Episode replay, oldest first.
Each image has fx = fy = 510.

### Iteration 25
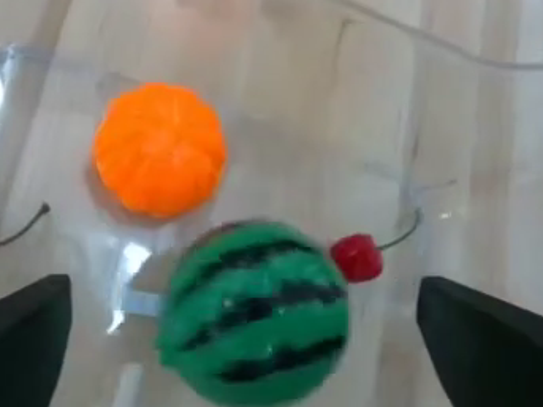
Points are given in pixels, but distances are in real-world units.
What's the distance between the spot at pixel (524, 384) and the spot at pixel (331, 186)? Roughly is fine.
8 in

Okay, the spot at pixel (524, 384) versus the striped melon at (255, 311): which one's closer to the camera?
The spot at pixel (524, 384)


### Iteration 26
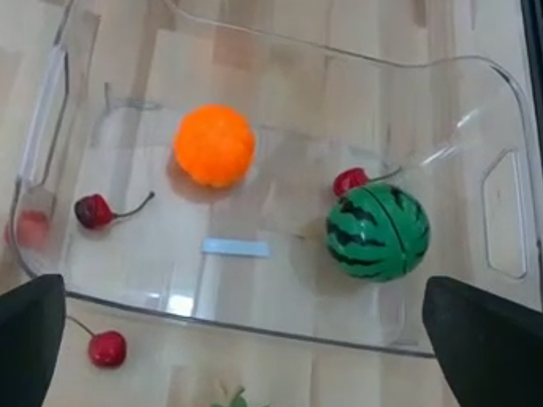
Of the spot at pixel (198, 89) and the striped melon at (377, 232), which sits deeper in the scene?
The spot at pixel (198, 89)

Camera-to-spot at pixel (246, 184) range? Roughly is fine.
15 in

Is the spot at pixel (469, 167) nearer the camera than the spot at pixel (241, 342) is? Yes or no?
No


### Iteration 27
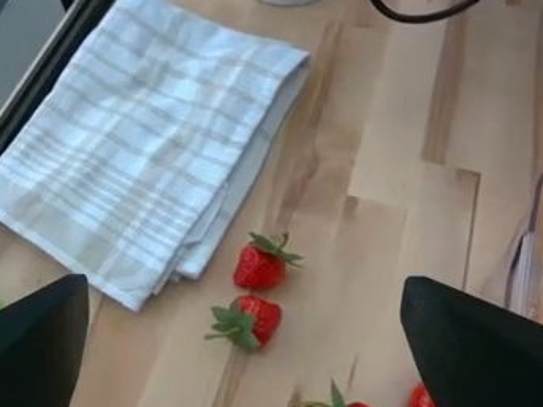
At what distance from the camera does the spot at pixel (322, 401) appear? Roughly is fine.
13 in

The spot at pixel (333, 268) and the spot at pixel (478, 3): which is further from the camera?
The spot at pixel (478, 3)

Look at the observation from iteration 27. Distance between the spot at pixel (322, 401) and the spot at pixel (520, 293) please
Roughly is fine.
6 in

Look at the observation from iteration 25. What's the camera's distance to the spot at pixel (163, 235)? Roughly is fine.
9 in


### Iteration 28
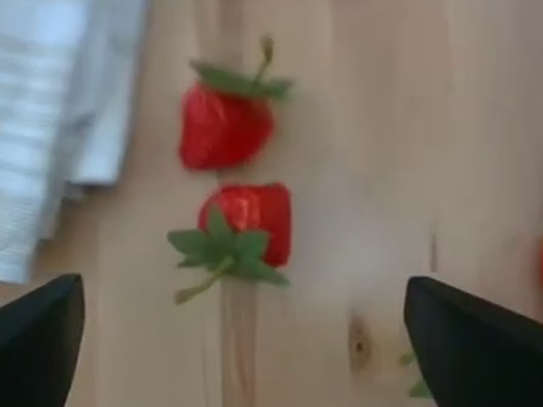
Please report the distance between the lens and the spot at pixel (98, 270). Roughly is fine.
8 in

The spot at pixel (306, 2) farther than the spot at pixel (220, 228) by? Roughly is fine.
2 in

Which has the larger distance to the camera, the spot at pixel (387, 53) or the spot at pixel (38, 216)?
The spot at pixel (387, 53)


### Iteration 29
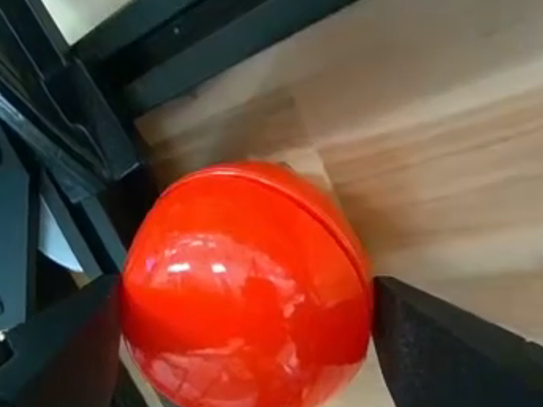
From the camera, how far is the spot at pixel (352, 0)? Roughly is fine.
4 in

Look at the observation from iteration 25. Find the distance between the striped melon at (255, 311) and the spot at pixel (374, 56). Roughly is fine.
8 in

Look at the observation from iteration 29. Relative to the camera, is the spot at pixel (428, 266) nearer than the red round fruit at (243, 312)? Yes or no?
No

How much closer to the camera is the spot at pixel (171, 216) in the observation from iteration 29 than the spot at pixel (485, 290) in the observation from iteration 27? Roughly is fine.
11 in

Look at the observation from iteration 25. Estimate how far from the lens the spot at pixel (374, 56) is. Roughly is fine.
12 in

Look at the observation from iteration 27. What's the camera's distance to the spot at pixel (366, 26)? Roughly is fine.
20 in

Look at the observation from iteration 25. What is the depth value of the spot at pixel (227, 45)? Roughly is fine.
11 in

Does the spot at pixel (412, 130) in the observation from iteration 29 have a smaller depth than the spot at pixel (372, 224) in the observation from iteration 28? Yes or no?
Yes

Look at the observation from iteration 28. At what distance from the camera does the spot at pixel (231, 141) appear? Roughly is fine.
7 in

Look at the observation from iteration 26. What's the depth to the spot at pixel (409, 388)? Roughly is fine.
14 in

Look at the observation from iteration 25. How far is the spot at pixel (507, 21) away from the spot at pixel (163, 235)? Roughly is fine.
10 in

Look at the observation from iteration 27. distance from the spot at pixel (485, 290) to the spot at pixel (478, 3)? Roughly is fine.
12 in

